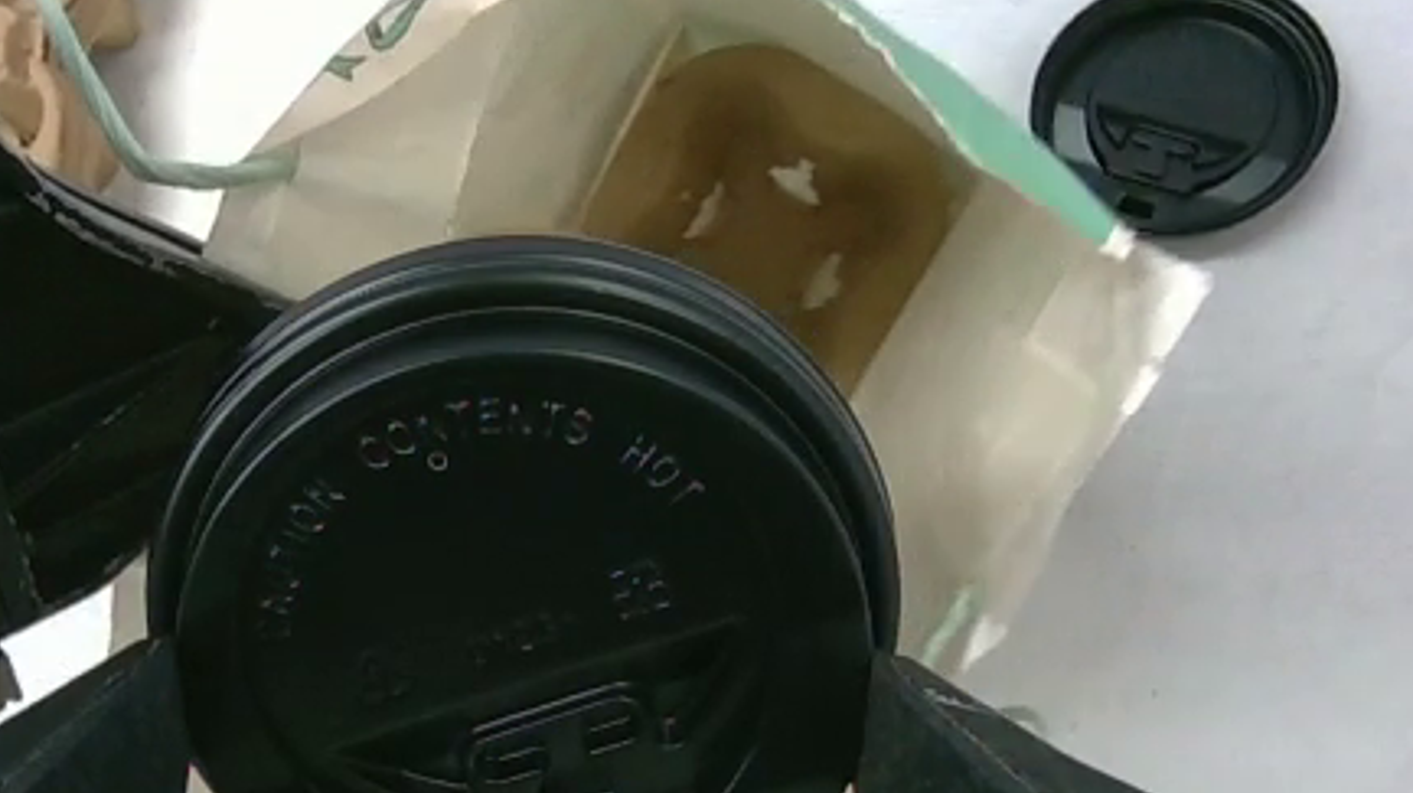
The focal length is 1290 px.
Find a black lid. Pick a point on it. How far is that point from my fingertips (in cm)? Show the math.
Where the fingertips would meet: pixel (519, 676), depth ≈ 14.9 cm
Black lid: pixel (1186, 93), depth ≈ 43.0 cm
Ahead = object depth - fingertip depth = 43.0 - 14.9 = 28.1 cm
Right of the fingertips ≈ 21.9 cm
Down from the fingertips ≈ -16.1 cm
Distance = √(ahead² + right² + down²) = √(28.1² + 21.9² + (-16.1)²) = 39.1 cm
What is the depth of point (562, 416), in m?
0.13
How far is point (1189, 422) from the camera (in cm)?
43.2
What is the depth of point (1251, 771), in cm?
41.8
